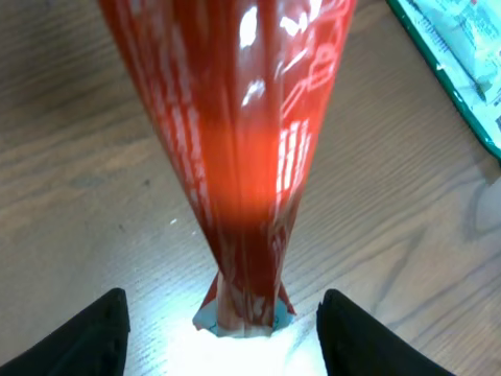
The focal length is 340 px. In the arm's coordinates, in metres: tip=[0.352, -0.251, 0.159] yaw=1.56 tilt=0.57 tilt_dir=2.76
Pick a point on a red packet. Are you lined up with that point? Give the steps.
Red packet: at (216, 87)
Spot straight below the gripper: (168, 247)
Gap right in the image ≈ -0.011 m (as if seen from straight overhead; perspective puts the point's pixel right of the landing spot)
Gap up in the image ≈ 0.044 m
Image right, in the arm's axes = (cos(yaw), sin(yaw)) = (cos(1.56), sin(1.56)) = (0.011, 1.000)
Image up, in the arm's axes = (-sin(yaw), cos(yaw)) = (-1.000, 0.011)
Move = gap right × image right + gap up × image up = -0.011 × (0.011, 1.000) + 0.044 × (-1.000, 0.011) = (-0.044, -0.011) m
New position = tip + move = (0.352, -0.251) + (-0.044, -0.011) = (0.308, -0.262) m
Distance to move = √((-0.044)² + (-0.011)²) = 0.045 m
Lined up (within 0.02 m)? 0.045 ≥ 0.02, so no
